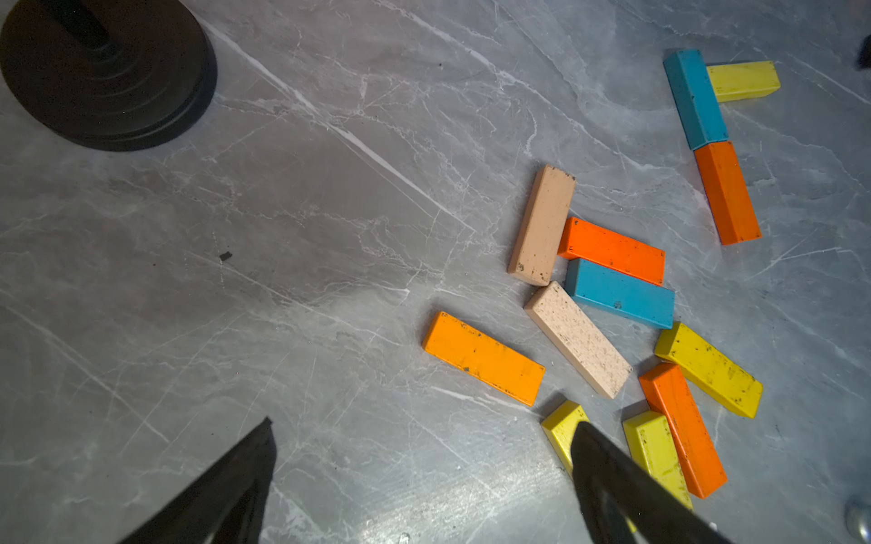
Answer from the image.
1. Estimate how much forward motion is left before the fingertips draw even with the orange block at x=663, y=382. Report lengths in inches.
4.3in in the pointing direction.
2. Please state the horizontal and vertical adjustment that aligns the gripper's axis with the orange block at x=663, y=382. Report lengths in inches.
To line the gripper up with the orange block at x=663, y=382 in its own frame, it should move 7.2in to the right and 3.6in down.
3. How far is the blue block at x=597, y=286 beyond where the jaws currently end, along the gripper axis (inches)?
About 5.6in along the axis.
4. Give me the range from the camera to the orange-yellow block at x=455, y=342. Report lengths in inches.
It's about 8.2in away.
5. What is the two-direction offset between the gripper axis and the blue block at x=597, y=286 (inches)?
To center the blue block at x=597, y=286 on the tool axis, the gripper moves 5.2in to the right and 1.2in down.
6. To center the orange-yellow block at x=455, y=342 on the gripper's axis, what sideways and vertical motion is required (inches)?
The gripper should go 0.8in to the right and 1.9in down.
